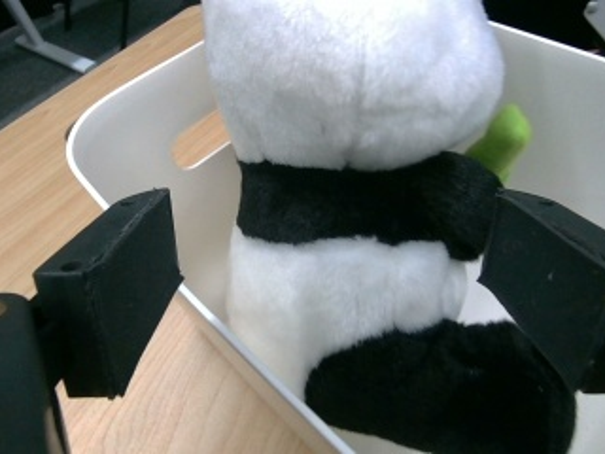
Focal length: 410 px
[INFO] panda pixel: (350, 142)
[INFO] point (354, 258) z distance from camera: 131 mm
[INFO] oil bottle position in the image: can't see any oil bottle
